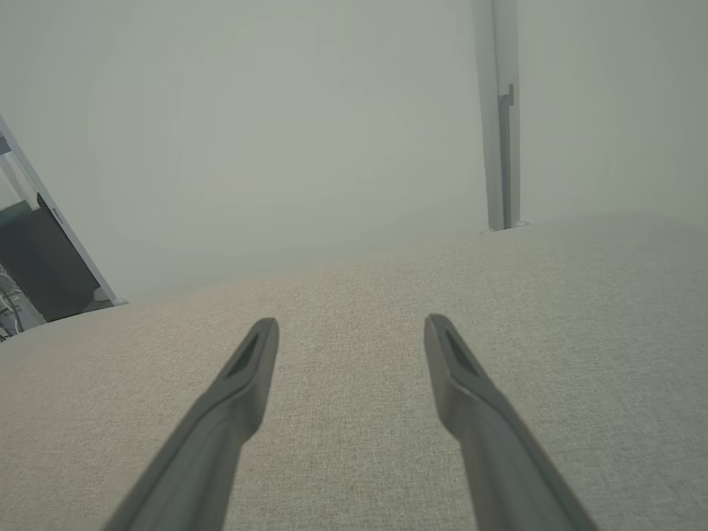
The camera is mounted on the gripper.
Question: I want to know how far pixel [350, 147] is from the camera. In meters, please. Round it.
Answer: 0.74 meters or so.

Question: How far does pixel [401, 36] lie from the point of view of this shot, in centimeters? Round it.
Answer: Close to 66 centimeters.

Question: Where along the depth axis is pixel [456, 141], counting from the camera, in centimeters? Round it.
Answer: 72 centimeters from the camera.

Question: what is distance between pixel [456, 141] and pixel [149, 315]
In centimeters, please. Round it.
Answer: I'd say 62 centimeters.

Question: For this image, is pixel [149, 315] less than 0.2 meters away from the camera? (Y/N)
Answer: N

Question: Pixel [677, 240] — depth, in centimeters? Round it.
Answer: Estimated at 38 centimeters.

